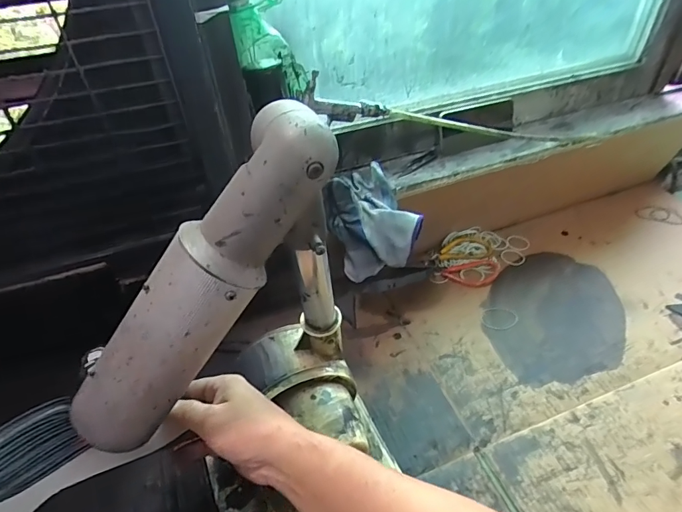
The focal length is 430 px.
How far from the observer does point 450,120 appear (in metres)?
0.751

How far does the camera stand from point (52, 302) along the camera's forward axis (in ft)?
1.863

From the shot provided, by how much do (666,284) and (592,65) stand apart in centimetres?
46.9

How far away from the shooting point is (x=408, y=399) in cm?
61.8

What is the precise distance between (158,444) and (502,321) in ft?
1.761

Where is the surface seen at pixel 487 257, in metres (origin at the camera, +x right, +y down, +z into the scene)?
(0.275, 0.003, 0.814)

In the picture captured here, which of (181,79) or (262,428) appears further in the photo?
(181,79)

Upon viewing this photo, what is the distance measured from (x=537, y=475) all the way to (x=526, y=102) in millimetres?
676

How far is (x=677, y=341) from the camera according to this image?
657mm

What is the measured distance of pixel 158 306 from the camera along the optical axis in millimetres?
275

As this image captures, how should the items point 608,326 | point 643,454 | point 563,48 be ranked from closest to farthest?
point 643,454
point 608,326
point 563,48

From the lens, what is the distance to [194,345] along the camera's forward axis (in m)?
0.282

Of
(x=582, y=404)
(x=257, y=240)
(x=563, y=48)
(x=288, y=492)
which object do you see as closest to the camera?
(x=257, y=240)

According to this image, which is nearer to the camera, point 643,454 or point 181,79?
point 181,79

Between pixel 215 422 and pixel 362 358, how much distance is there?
365mm

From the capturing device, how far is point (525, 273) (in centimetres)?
78.6

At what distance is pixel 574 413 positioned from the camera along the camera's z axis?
0.588 meters

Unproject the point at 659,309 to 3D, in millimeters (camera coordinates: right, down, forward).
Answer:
(524, 88, 712)

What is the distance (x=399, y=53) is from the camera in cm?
71.8

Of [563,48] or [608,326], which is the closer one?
[608,326]

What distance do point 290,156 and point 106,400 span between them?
20.6 centimetres

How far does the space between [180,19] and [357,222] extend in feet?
1.072

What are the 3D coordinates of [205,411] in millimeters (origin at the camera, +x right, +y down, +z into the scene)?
(-107, 123, 343)
